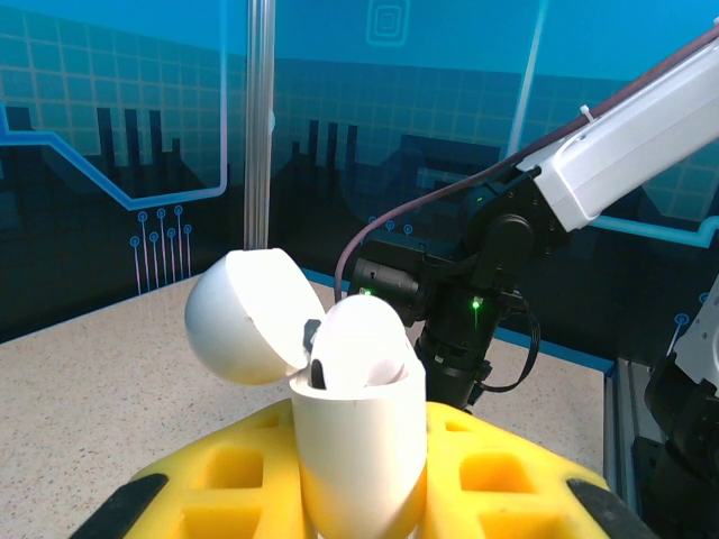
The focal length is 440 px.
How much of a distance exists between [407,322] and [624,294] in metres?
0.48

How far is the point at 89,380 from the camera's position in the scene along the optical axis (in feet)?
1.68

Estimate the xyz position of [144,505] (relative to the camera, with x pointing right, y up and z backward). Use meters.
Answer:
(-0.030, -0.033, -0.060)

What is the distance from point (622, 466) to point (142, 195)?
0.77 metres

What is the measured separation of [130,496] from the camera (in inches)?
2.46

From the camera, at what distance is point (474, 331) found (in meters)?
0.34

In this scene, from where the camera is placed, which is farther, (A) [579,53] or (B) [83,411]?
(A) [579,53]

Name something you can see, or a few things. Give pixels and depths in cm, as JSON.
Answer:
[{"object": "white charging case", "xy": [360, 432], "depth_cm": 6.4}, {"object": "white earbud", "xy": [362, 343], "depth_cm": 7.4}]

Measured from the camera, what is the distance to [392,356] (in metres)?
0.07

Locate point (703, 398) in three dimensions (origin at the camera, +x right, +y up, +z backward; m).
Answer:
(0.268, -0.100, -0.336)

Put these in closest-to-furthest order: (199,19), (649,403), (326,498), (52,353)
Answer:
(326,498), (649,403), (52,353), (199,19)

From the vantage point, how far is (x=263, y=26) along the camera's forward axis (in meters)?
0.82

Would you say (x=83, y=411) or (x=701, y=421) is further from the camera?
(x=83, y=411)

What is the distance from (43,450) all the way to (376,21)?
750 mm

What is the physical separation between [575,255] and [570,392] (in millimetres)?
219

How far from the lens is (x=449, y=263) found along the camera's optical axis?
33.0 cm

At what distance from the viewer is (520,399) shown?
560 mm

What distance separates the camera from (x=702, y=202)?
0.59 meters
